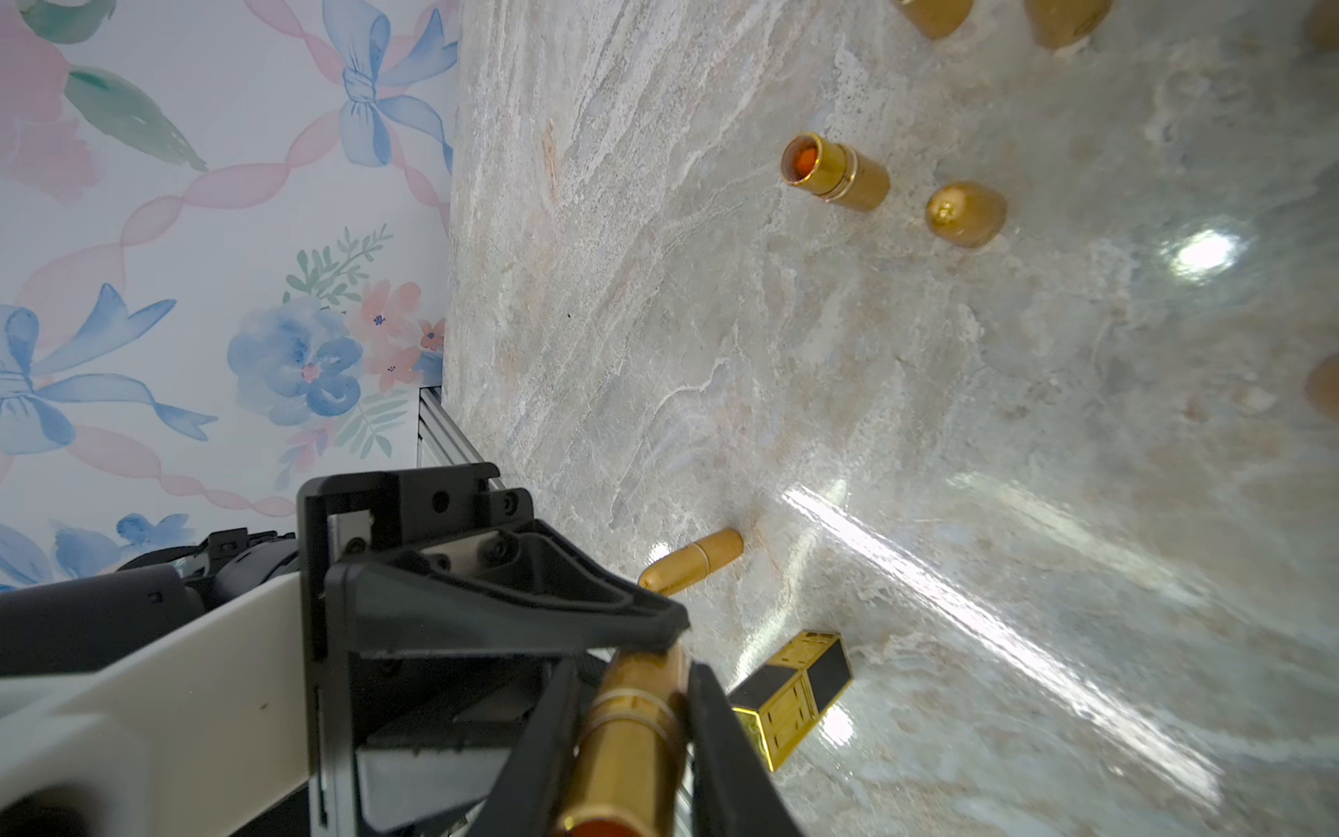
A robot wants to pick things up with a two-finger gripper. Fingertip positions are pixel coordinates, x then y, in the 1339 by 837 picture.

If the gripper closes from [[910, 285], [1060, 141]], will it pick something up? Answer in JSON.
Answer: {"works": true}

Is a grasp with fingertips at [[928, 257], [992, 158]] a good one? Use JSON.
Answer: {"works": true}

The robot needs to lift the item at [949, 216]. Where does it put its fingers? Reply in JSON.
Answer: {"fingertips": [[935, 272], [1022, 157]]}

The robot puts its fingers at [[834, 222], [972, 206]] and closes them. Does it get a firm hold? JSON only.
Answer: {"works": false, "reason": "finger_hits_object"}

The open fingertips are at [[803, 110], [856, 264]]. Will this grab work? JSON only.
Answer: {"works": true}

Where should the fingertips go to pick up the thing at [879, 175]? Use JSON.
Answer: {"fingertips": [[815, 232], [872, 116]]}

